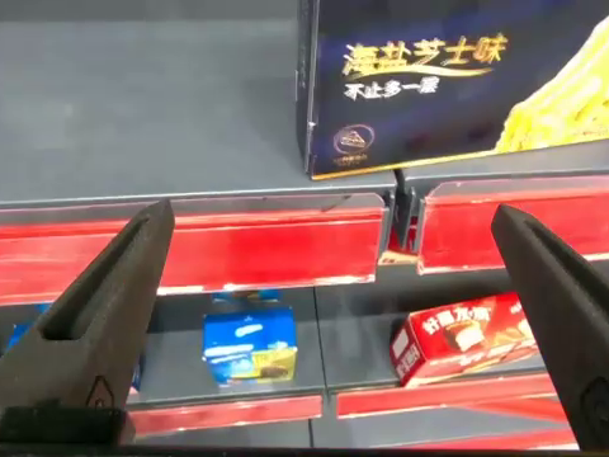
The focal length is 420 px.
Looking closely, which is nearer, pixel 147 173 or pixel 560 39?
pixel 560 39

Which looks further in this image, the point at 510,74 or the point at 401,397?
the point at 401,397

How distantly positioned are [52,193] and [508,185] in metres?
0.207

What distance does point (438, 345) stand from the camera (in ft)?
1.480

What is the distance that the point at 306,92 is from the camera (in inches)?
6.23

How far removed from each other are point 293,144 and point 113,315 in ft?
0.444

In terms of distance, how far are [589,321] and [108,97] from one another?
0.224m

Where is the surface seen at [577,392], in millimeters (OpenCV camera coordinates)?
(57, 34, 85)

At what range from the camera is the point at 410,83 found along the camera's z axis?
15.5cm

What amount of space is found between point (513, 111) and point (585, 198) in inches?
2.37

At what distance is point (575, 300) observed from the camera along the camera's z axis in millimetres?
86

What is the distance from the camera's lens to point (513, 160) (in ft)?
0.654

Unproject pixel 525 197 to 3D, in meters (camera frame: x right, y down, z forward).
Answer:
(0.104, -0.015, 0.192)

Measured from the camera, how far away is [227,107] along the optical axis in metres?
0.213

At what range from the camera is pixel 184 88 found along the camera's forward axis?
0.720 feet

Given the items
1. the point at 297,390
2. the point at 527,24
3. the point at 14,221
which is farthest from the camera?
the point at 297,390

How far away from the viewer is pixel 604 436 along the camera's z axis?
0.077 m

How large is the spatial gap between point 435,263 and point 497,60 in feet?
0.316

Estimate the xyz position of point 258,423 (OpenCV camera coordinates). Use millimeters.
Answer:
(-61, 260, 549)

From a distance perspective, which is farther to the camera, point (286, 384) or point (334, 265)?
point (286, 384)

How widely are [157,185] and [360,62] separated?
0.335 ft

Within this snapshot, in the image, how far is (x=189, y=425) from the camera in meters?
0.527

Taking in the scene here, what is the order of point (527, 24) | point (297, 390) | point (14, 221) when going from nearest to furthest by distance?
point (527, 24)
point (14, 221)
point (297, 390)
